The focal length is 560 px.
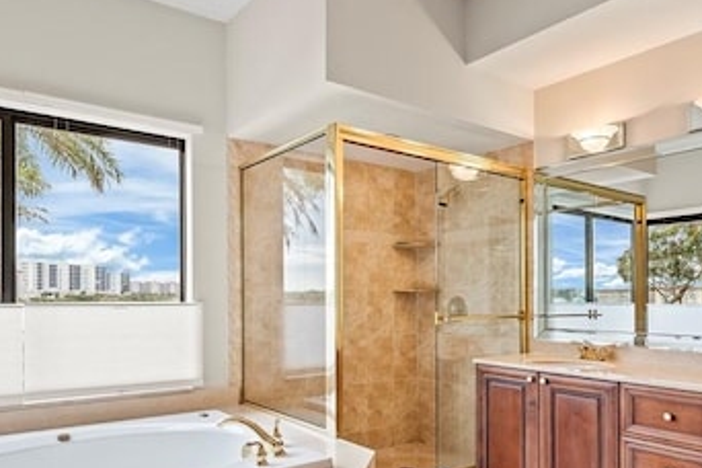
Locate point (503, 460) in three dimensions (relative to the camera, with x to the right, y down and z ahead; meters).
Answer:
(0.80, 1.21, 2.90)

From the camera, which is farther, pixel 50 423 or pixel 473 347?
pixel 473 347

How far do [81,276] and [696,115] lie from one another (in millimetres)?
3065

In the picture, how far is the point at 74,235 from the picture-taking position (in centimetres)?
278

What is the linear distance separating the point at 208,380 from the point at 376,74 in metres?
1.82

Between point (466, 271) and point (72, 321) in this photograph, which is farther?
point (466, 271)

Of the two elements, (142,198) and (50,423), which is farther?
(142,198)

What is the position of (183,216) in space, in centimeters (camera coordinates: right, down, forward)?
(-95, -9, 312)

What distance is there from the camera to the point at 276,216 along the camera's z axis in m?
3.08

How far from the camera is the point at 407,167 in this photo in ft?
11.3

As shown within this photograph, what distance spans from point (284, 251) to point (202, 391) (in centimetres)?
88

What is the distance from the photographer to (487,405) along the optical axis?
3019 mm

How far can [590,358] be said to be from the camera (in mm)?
3022

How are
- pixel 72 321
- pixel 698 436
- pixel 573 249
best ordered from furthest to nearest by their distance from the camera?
pixel 573 249, pixel 72 321, pixel 698 436

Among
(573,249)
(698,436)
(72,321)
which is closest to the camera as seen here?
(698,436)

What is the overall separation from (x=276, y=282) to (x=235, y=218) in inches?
18.5

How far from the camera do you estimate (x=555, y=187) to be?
3.36 meters

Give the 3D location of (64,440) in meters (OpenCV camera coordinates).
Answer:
(-1.27, 0.91, 2.32)

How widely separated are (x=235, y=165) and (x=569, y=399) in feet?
7.09

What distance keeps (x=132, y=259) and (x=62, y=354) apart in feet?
1.99

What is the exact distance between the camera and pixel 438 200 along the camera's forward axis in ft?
11.5

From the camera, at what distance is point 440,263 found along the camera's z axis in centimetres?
357

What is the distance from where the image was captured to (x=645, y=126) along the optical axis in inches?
117
